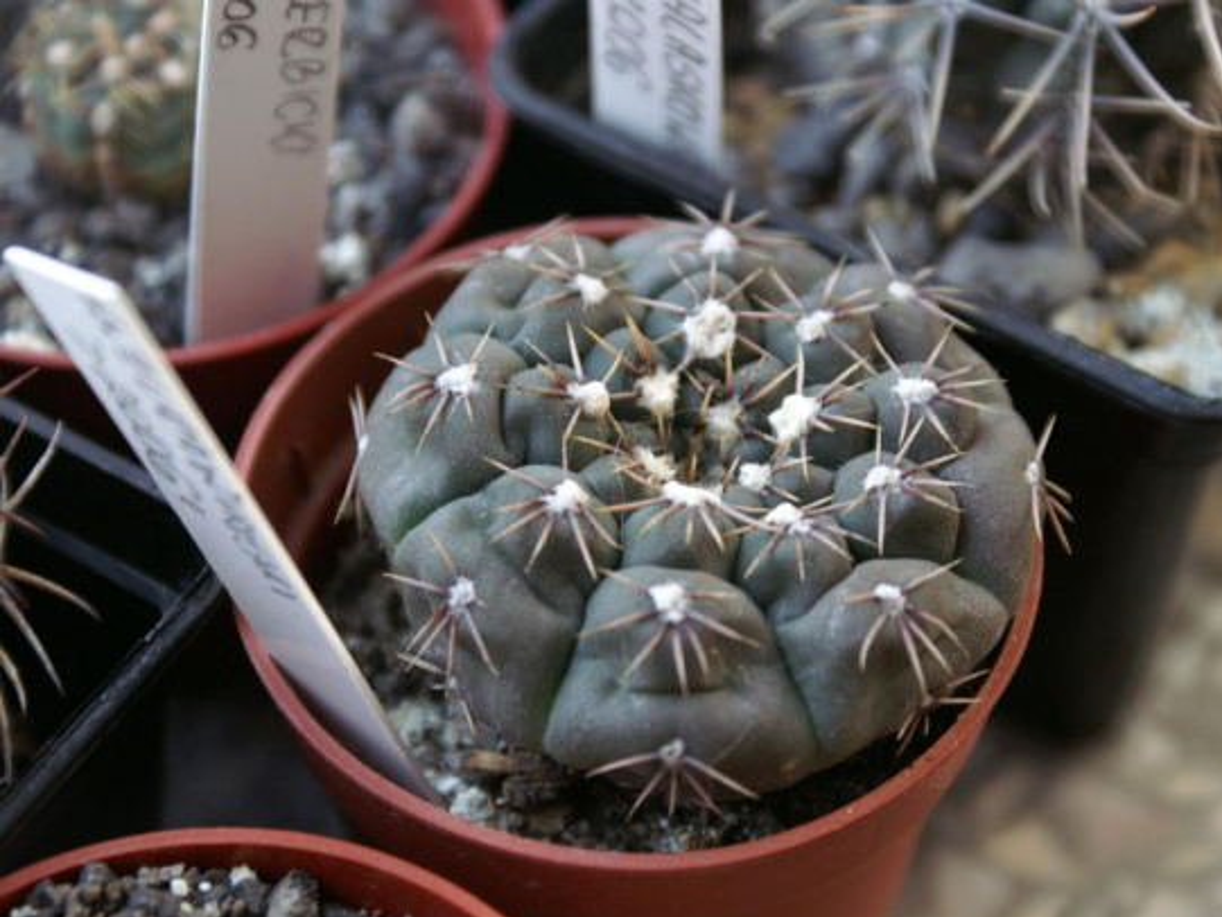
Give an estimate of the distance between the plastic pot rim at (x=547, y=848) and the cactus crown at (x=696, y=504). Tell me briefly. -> Close to 3.6 centimetres.
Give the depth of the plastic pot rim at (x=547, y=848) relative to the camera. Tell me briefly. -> 21.4 centimetres, roughly.
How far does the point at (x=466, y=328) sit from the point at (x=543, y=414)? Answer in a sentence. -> My estimate is 1.7 centimetres.
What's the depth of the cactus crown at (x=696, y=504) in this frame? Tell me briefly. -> 20.7 centimetres from the camera.
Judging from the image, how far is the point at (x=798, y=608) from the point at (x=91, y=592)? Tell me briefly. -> Close to 8.9 centimetres.
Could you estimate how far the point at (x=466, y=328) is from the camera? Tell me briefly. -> 23.0 centimetres from the camera.
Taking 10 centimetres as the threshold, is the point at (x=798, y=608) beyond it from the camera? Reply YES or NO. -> YES
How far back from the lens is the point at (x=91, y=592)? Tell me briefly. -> Roughly 25.2 centimetres.
